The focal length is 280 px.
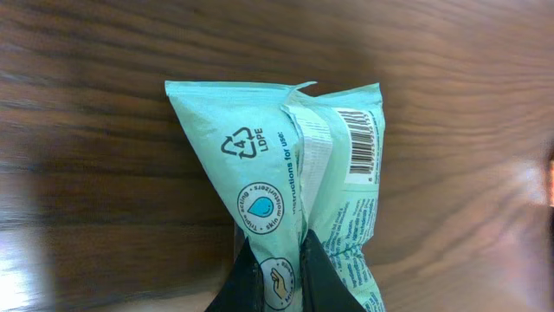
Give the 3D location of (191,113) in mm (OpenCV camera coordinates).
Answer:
(-24, -12, 82)

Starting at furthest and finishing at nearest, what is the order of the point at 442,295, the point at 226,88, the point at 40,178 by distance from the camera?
the point at 442,295
the point at 226,88
the point at 40,178

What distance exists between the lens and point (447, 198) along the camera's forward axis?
0.178 metres

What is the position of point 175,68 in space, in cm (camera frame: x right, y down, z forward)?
(-3.2, -2.8, 9.1)

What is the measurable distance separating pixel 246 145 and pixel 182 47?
42 millimetres

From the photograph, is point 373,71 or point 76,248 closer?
point 76,248

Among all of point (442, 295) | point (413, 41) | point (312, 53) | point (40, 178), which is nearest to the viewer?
point (40, 178)

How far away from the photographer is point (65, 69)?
76 millimetres

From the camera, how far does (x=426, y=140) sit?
0.534 ft

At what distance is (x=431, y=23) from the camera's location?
0.519 ft

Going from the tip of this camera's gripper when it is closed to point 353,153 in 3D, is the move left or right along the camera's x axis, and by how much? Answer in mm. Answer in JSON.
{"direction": "right", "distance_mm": 28}

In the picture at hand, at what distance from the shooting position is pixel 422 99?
0.159 metres

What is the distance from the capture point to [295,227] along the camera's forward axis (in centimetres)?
7.8

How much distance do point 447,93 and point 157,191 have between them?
0.172 meters

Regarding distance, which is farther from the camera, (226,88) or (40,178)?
(226,88)

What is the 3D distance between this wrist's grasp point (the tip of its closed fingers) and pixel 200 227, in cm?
2.8

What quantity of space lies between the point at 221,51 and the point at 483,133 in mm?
194

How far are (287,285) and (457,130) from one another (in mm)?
162

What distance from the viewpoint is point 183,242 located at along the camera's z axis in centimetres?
9.6

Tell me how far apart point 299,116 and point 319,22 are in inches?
2.13

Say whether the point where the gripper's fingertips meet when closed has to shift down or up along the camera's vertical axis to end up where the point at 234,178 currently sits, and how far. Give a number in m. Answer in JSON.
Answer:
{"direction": "up", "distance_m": 0.028}

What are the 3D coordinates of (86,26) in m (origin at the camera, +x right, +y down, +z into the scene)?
(-0.053, -0.036, 0.078)

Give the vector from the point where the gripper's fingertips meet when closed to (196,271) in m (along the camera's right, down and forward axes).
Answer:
(-0.027, 0.007, 0.005)

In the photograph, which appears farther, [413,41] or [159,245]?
[413,41]

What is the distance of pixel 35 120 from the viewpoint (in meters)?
0.074

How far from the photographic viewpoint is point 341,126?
98 millimetres

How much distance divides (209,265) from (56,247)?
0.046 meters
